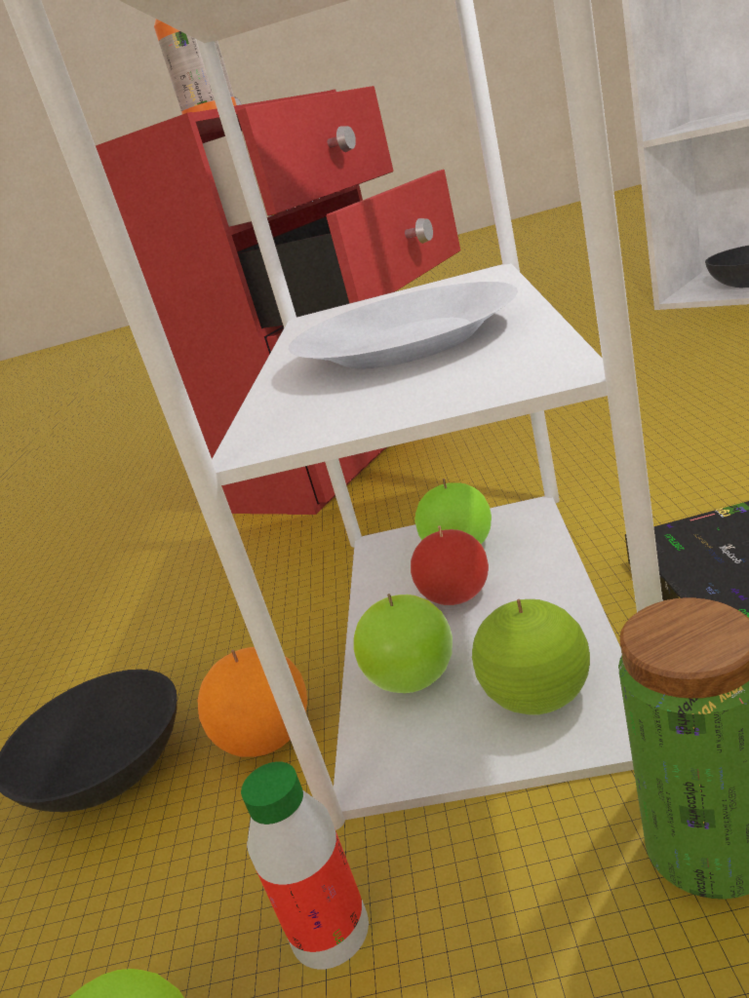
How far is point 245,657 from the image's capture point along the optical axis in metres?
0.589

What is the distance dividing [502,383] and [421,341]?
0.251 feet

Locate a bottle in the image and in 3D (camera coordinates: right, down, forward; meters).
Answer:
(303, 867), at (-0.036, 0.190, 0.400)

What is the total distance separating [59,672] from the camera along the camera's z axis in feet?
2.599

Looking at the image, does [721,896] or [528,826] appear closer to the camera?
[721,896]

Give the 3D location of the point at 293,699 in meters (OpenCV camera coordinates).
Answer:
(-0.050, 0.122, 0.474)

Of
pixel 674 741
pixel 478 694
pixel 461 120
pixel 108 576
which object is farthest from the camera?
pixel 461 120

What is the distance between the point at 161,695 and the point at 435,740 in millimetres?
245

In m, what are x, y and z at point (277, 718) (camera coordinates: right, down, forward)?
(-0.071, 0.161, 0.568)

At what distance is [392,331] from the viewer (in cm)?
59.2

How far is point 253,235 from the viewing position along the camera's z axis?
1.108m

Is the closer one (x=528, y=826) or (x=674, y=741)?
(x=674, y=741)

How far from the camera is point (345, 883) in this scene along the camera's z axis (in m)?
0.424

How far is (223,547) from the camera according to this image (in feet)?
1.403

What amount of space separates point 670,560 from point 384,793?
11.94 inches

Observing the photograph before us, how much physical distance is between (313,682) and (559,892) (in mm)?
287

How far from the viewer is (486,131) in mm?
694

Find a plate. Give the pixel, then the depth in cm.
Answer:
(404,326), 60.0 cm

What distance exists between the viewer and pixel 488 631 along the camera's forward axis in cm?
54.1
